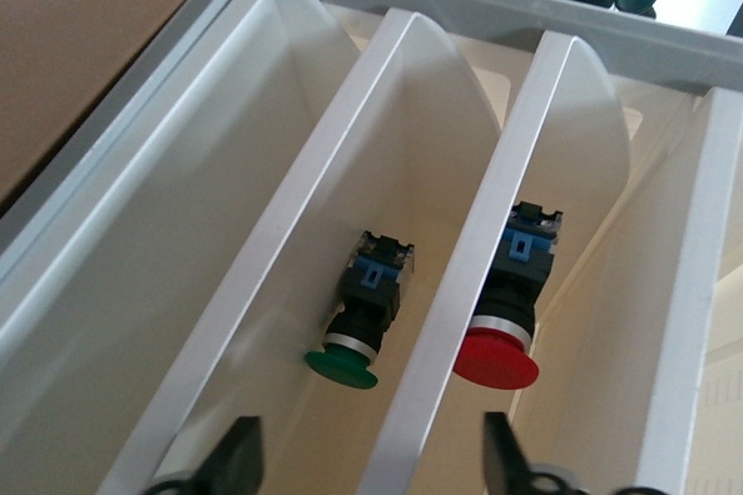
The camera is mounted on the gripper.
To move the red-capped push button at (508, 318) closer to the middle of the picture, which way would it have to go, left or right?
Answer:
left
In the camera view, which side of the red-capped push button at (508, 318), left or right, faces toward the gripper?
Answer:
left
